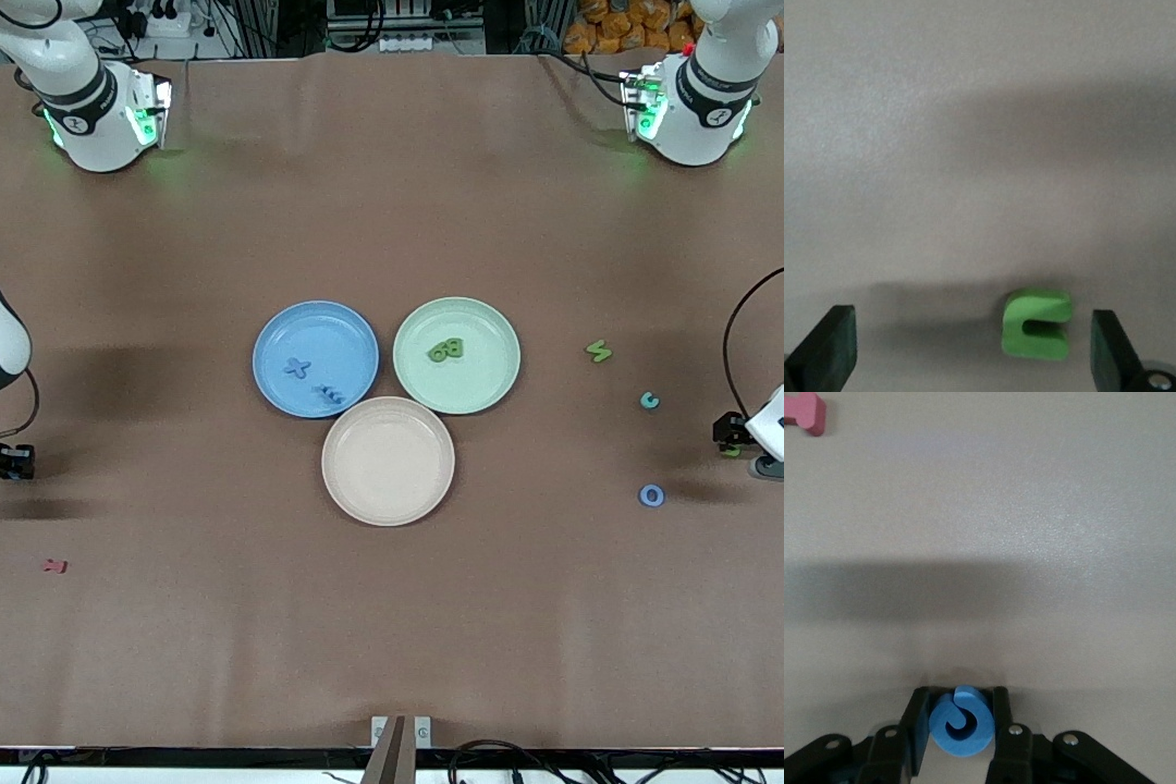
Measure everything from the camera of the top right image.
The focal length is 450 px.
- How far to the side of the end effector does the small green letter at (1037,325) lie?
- 2.4 centimetres right.
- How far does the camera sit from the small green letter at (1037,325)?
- 16.5 centimetres.
